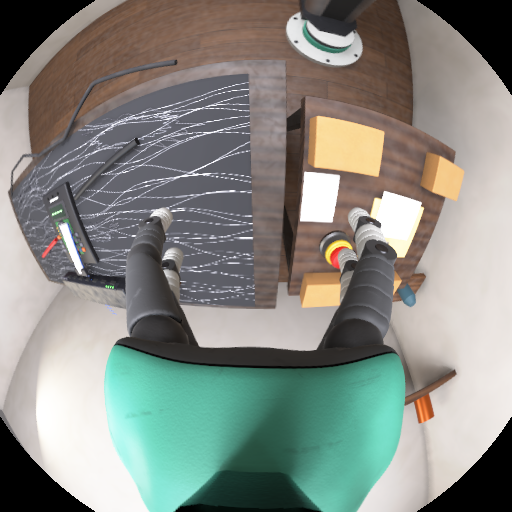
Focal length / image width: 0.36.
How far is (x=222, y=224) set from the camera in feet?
1.548

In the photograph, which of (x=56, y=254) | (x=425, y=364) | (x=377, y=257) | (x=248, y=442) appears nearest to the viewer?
(x=248, y=442)

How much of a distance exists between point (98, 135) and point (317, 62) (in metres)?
1.159

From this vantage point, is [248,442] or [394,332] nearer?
[248,442]

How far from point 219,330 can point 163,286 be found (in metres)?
1.309

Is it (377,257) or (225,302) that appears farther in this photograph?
(225,302)

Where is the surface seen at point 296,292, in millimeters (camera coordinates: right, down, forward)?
(144, 129, 626)

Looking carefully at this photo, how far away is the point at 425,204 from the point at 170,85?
0.788m

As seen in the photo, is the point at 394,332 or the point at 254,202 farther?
the point at 394,332

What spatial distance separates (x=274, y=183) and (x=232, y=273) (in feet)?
1.009

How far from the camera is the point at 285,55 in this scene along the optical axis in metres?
0.580

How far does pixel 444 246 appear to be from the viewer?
66.2 centimetres

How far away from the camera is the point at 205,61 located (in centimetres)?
60.4

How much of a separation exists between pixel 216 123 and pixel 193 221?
0.853ft

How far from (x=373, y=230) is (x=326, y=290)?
1.600 ft

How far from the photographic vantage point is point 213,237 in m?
0.497

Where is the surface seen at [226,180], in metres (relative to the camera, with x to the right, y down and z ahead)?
(-0.070, -0.178, 0.400)

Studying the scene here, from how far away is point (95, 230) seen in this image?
0.483m

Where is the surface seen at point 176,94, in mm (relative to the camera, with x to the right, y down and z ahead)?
(-179, -363, 266)

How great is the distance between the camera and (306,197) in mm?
420

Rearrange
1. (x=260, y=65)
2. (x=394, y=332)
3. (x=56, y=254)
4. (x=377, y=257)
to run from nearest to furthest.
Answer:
(x=377, y=257) < (x=260, y=65) < (x=56, y=254) < (x=394, y=332)

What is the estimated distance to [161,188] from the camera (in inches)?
16.08

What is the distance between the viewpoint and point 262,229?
0.481m
